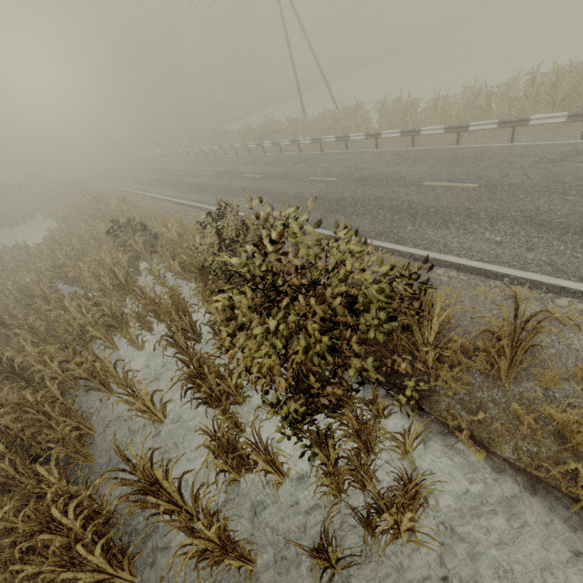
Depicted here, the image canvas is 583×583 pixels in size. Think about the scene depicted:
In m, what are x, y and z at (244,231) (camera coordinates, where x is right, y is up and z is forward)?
(-1.36, 1.73, 8.47)

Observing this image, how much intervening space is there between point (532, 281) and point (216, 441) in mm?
6907

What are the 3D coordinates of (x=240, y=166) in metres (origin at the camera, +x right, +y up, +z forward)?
(-3.67, 8.94, 20.80)

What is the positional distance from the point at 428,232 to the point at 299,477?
6987 millimetres

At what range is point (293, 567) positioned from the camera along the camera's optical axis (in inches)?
167

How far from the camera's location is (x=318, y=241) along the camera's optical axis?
13.6 ft

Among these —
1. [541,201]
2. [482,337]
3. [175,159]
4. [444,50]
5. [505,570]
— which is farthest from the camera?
[444,50]

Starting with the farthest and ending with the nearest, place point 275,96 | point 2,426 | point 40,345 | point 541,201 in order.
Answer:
point 275,96, point 40,345, point 541,201, point 2,426

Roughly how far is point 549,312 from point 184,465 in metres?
6.71

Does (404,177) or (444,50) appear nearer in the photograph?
(404,177)

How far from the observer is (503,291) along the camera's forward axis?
6254 millimetres

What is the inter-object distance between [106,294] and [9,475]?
280 inches

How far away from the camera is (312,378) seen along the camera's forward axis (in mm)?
4445

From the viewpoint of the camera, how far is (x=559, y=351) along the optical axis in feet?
16.4

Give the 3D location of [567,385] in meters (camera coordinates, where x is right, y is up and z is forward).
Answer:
(4.34, -1.48, 4.59)

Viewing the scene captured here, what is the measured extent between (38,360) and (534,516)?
412 inches

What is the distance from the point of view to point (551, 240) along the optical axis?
6.64 m

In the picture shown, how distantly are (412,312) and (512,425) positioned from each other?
2250mm

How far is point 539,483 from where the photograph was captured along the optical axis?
4.01m

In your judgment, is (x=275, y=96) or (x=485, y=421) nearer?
(x=485, y=421)

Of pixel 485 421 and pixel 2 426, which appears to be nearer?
pixel 485 421
